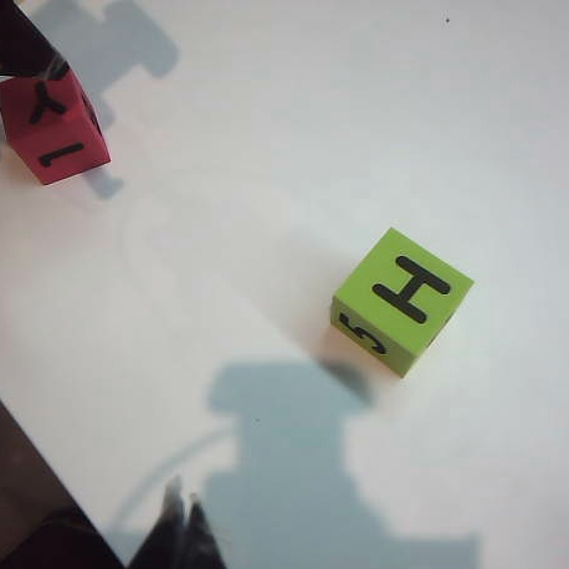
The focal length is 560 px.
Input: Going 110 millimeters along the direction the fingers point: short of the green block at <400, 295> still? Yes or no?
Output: yes
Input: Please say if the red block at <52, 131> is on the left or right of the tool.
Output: left
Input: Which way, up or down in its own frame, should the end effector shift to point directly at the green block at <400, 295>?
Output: down
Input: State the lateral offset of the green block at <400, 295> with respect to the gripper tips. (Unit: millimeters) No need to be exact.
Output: right by 88 millimeters
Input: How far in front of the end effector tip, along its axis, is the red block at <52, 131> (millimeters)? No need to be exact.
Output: 292 millimeters
